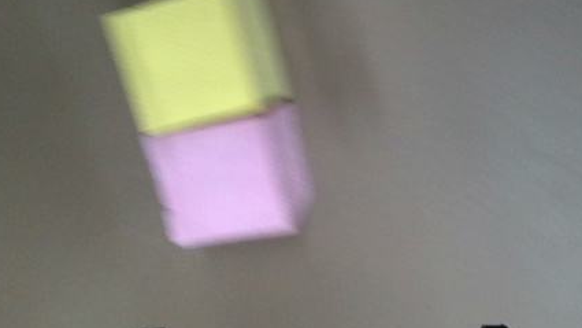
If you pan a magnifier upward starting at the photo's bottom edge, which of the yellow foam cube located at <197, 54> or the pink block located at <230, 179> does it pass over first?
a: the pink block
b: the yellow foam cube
a
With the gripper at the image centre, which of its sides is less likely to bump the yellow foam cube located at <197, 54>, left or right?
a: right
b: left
a
